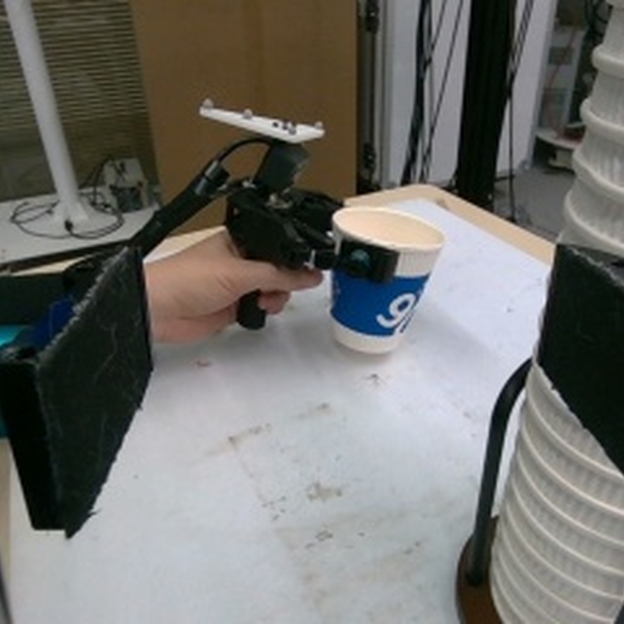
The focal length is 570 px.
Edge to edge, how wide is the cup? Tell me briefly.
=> Something like 0.065 metres.
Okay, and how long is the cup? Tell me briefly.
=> close to 0.109 metres
